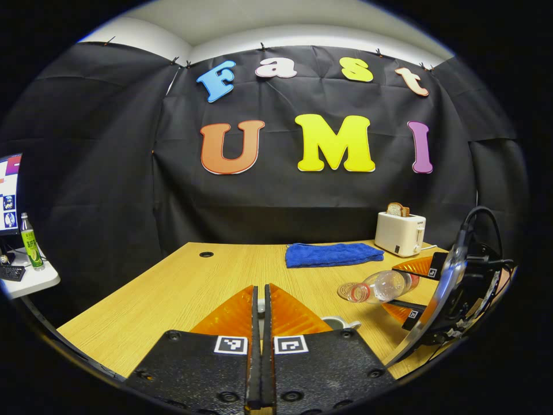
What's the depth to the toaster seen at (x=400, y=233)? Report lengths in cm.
About 50 cm from the camera.
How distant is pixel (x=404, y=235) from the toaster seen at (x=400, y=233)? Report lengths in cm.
Just about 2 cm.
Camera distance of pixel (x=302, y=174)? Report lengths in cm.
The camera is 68 cm from pixel (x=302, y=174).
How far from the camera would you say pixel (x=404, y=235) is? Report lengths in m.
Close to 0.49 m.
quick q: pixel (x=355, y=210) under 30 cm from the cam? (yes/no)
no
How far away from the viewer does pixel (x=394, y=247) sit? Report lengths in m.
0.53 m from the camera.
